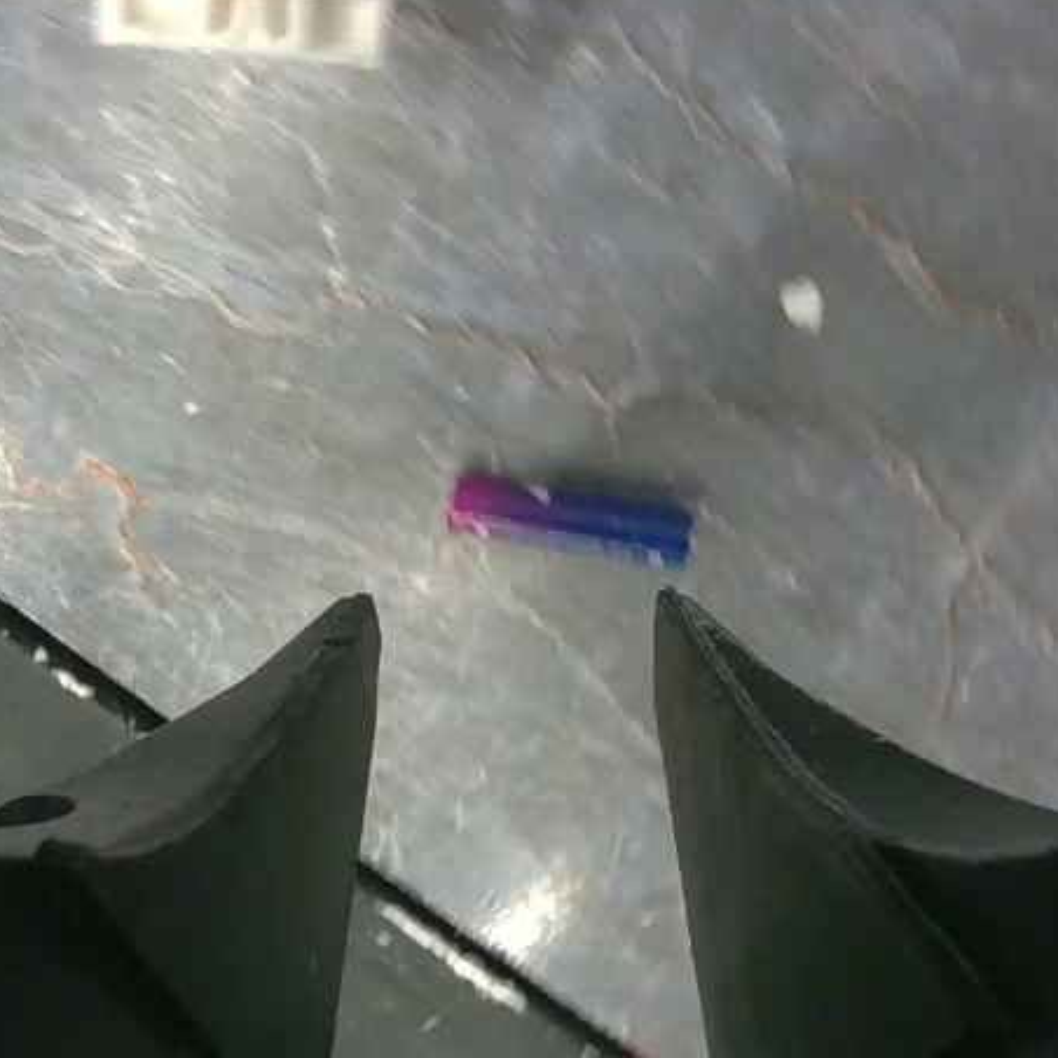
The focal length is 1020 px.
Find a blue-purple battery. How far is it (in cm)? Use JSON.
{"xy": [574, 520], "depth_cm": 18.4}
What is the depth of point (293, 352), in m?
0.180
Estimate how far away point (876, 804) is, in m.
0.073
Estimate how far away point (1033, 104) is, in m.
0.152
